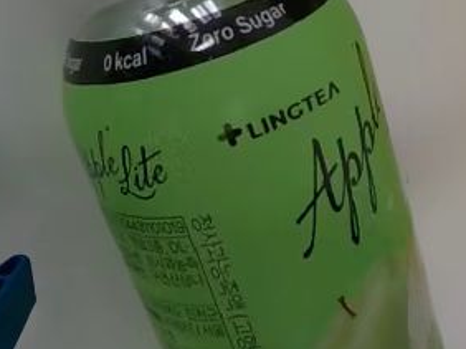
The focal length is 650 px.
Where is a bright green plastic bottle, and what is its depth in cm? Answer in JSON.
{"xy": [256, 210], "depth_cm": 11.1}
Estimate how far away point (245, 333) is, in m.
0.119
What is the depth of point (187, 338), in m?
0.125
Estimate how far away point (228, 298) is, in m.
0.116
